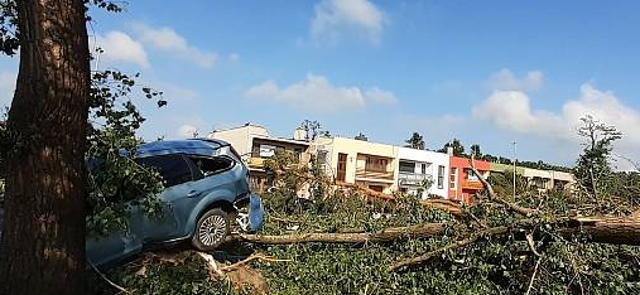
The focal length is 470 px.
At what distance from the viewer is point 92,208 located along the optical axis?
512 cm

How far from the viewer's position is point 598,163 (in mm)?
9140

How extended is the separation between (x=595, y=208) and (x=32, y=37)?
6.91 metres

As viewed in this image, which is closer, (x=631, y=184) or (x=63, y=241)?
(x=63, y=241)

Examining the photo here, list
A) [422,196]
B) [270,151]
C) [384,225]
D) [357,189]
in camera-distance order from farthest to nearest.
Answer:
[270,151], [357,189], [422,196], [384,225]

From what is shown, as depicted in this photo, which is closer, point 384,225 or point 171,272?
point 171,272

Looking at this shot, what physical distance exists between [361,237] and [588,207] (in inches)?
130

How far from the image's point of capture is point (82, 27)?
15.0ft

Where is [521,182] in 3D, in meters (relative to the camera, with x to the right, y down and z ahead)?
(3.51, 0.60, 7.85)

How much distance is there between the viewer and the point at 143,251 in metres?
6.31

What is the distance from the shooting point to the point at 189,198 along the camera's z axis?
267 inches

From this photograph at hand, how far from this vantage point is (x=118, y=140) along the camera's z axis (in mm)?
5474

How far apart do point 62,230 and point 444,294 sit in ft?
13.9

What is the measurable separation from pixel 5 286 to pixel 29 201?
0.83 m

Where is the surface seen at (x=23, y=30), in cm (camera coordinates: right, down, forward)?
(-260, -103, 433)

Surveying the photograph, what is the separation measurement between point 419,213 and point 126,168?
443 centimetres

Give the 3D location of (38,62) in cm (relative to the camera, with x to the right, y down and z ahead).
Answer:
(-244, -74, 428)

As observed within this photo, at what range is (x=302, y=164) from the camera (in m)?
13.3

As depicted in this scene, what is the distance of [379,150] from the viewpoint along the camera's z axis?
4422 cm

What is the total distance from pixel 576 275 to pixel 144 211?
501cm

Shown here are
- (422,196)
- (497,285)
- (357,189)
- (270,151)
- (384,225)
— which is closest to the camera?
(497,285)

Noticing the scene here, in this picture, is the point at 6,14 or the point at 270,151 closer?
the point at 6,14

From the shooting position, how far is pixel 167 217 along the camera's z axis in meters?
6.41
